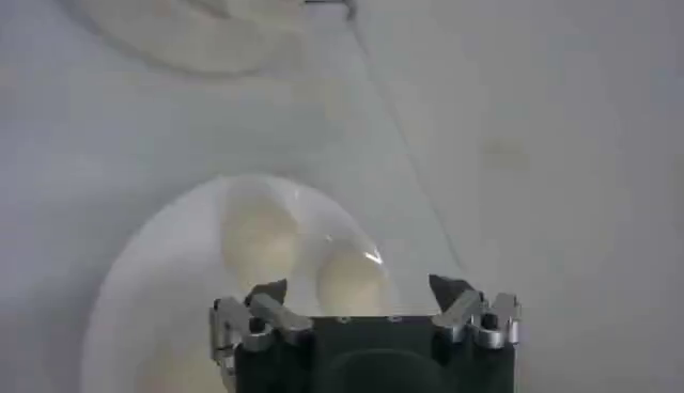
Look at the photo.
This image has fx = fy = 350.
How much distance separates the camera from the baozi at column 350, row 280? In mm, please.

~413mm

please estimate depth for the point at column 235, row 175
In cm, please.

~34.5cm

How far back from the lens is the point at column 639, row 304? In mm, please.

~426mm

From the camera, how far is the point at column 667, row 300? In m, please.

~0.407m

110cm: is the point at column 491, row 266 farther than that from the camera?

no

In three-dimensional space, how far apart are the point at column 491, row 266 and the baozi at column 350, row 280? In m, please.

~0.264m

